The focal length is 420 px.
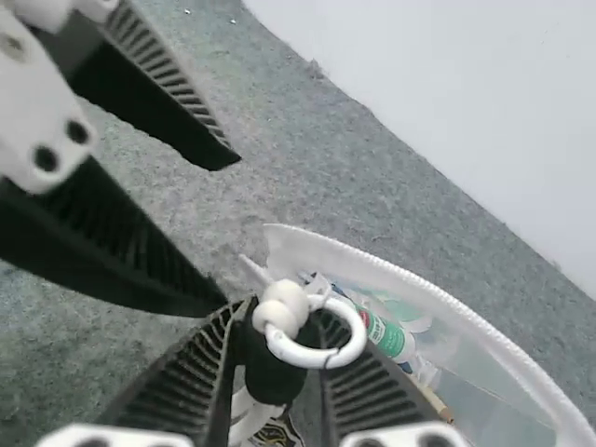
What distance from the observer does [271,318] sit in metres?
0.109

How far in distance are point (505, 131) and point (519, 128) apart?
1.6cm

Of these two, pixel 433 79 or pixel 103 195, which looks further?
pixel 433 79

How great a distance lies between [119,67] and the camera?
0.119 metres

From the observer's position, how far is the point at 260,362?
0.358 ft

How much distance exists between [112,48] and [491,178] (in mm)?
518

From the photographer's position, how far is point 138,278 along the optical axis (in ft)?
0.347

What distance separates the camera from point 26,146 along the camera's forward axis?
0.263ft

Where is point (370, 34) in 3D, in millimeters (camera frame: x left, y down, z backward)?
(-87, -258, -573)

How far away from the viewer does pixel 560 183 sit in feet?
1.606

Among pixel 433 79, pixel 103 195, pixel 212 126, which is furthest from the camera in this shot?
pixel 433 79

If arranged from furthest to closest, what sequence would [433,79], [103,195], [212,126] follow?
1. [433,79]
2. [212,126]
3. [103,195]

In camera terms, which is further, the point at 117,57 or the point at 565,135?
the point at 565,135

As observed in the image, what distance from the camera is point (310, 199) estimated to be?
399 mm

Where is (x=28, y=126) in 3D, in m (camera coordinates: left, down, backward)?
(0.053, -0.019, -0.080)

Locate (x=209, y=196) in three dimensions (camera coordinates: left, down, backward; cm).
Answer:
(8.3, -2.4, -36.1)

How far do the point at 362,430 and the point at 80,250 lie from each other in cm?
7.0

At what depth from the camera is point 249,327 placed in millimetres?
114

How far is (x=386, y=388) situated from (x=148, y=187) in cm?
30.7

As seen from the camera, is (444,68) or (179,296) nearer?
(179,296)

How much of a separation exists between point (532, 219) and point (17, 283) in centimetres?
53.7

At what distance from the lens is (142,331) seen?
0.908 feet

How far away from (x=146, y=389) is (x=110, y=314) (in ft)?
0.709
